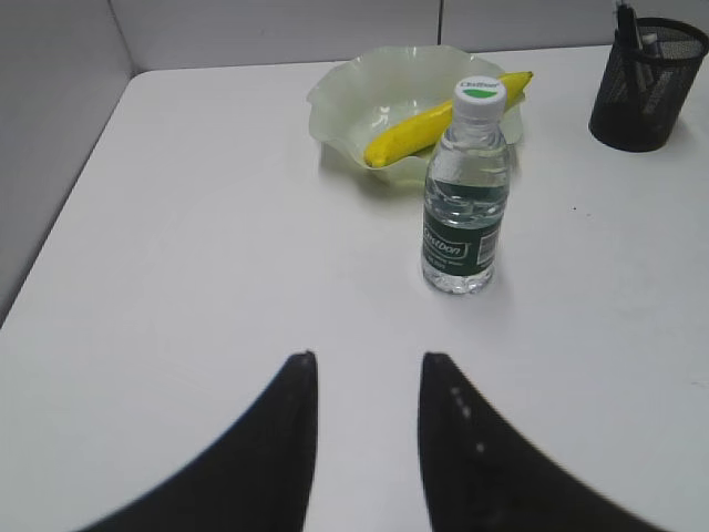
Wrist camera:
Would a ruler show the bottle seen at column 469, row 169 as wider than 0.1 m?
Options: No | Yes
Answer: No
